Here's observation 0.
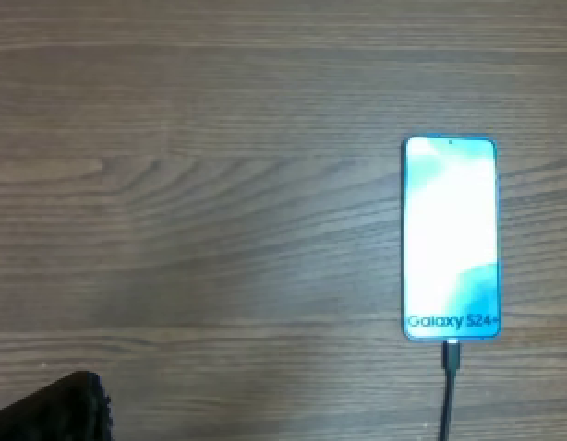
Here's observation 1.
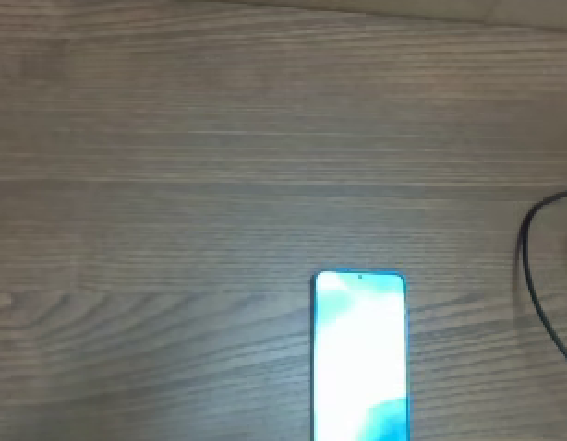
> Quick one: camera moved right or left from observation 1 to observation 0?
Left.
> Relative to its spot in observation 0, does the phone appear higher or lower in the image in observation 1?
Lower.
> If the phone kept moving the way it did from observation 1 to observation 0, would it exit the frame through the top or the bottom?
The top.
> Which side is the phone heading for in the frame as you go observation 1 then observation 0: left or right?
Right.
